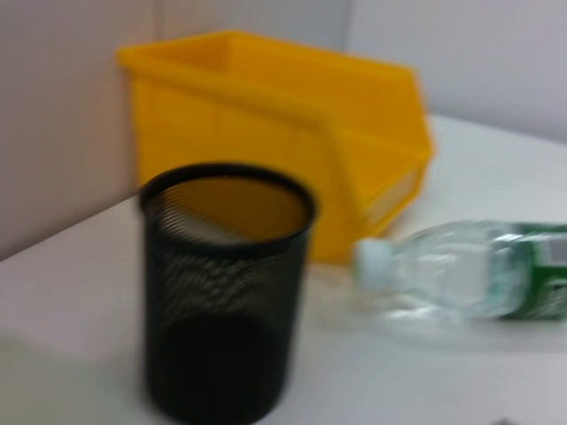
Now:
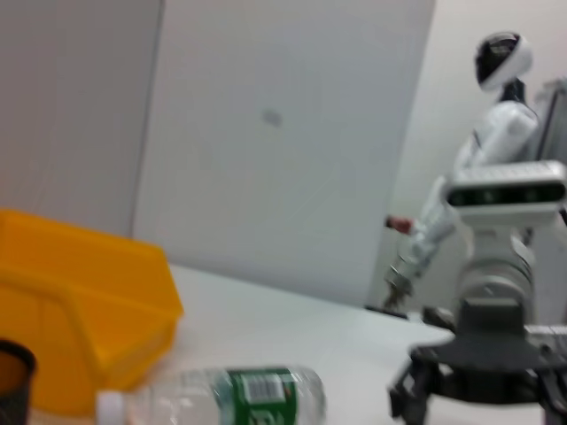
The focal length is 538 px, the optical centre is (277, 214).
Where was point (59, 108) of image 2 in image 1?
out of view
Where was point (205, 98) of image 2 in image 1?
out of view
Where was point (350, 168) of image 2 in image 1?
out of view
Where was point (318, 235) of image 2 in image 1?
out of view
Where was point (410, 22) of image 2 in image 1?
out of view
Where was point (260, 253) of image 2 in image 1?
[497, 89]
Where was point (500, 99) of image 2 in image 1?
out of view
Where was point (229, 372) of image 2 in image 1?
[516, 227]
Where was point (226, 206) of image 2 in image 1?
[459, 30]
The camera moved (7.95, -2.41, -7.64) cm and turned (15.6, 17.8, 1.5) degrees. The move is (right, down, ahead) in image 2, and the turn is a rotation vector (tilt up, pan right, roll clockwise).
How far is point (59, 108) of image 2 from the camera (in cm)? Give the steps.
In image 1: out of view, so can't triangulate
Estimated depth ≈ 63.8 cm
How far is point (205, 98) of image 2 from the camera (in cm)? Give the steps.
In image 1: out of view, so can't triangulate
Estimated depth ≈ 84.0 cm
